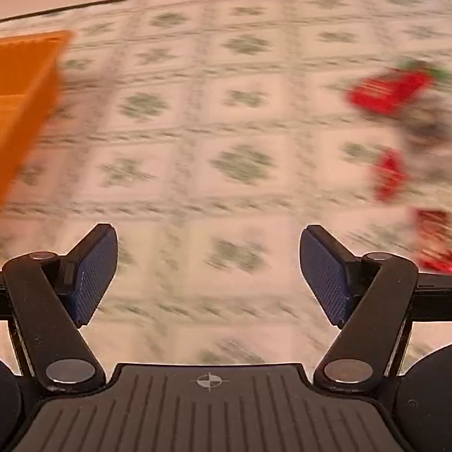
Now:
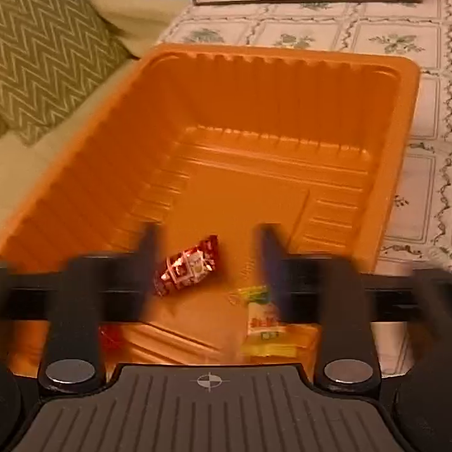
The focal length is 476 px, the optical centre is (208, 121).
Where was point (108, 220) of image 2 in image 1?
out of view
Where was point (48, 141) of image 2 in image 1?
out of view
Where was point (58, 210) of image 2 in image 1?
out of view
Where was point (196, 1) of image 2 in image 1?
out of view
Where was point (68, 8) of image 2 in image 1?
out of view
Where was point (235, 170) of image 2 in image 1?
out of view
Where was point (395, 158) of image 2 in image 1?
[40, 80]
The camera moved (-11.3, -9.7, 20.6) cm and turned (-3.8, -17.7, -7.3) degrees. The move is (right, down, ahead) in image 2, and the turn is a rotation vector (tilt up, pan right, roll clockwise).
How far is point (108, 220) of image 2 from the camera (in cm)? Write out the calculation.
Match in image 1: out of view, so can't triangulate
Depth by eye ≈ 32.7 cm
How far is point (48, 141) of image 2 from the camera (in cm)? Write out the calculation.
Match in image 1: out of view, so can't triangulate
Depth by eye ≈ 102.8 cm
